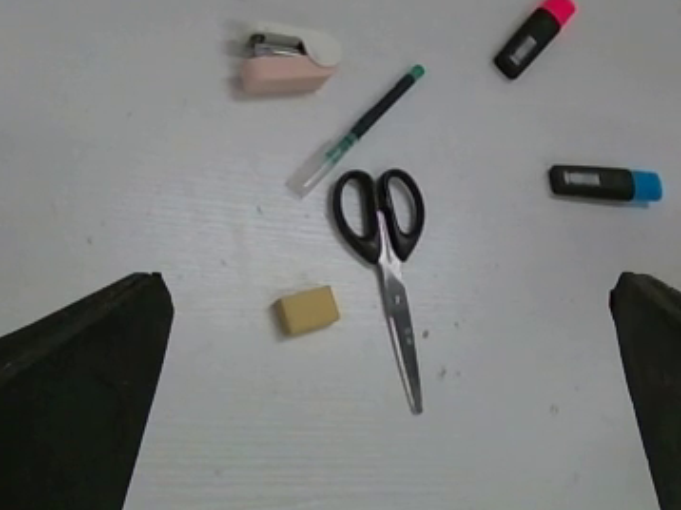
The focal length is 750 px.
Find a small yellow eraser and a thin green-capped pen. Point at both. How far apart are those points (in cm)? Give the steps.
Small yellow eraser: pixel (307, 311), depth ≈ 43.1 cm
Thin green-capped pen: pixel (328, 156), depth ≈ 47.9 cm
Difference in the image plane ≈ 9.2 cm
Depth difference = 47.9 − 43.1 = 4.8 cm
Total distance = √(difference in the image plane² + depth difference²) = √(9.2² + 4.8²) = 10.4 cm
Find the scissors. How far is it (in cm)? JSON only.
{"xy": [383, 244], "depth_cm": 47.7}
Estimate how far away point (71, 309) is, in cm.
12.0
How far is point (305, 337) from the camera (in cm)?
43.6
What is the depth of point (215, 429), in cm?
39.5
